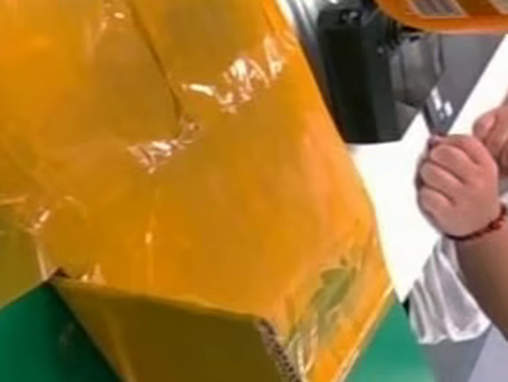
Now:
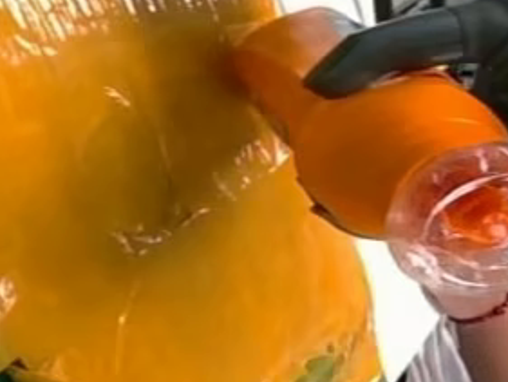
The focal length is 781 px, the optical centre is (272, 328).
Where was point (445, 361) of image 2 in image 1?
[446, 285]
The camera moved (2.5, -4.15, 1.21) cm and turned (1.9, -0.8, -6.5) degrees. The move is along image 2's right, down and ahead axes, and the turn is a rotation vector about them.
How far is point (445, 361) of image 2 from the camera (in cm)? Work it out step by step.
In image 1: (446, 285)
Lens distortion: small
With the camera's turn undone = (446, 285) rotated by (-1.9, 0.8, 6.5) degrees = (460, 331)
Parallax in y = 331 - 361 = -30 px
Pixels from centre = 331 - 328 = 3 px
Depth = (focal length * move down - pixels from centre * move ahead) / parallax = (781 * (-4.15) - 3 * 1.21) / (-30) = (-3241.15 - 3.63) / (-30) = -3244.78 / (-30) = 108.2 cm
